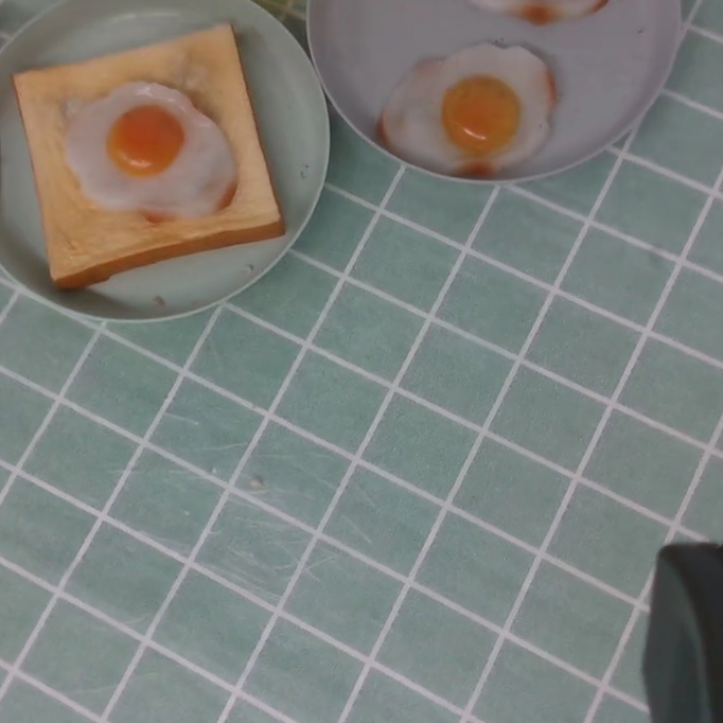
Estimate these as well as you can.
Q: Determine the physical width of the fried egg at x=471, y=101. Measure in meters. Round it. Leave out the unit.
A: 0.08
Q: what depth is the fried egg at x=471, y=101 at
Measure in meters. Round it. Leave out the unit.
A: 0.49
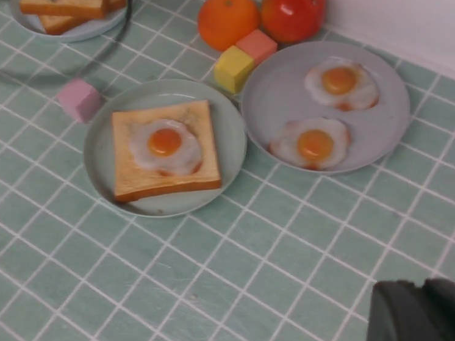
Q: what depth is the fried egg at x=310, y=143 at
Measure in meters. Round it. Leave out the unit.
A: 0.62
